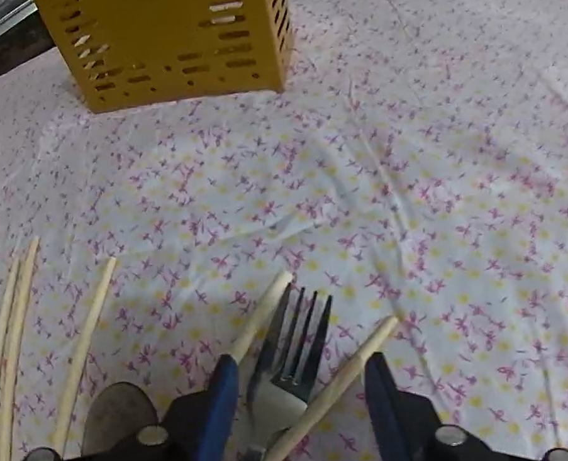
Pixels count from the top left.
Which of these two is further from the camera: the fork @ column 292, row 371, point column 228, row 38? Point column 228, row 38
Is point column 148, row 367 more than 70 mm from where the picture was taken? Yes
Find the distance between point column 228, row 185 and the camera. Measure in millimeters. 197 mm
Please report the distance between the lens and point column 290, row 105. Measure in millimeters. 226 mm
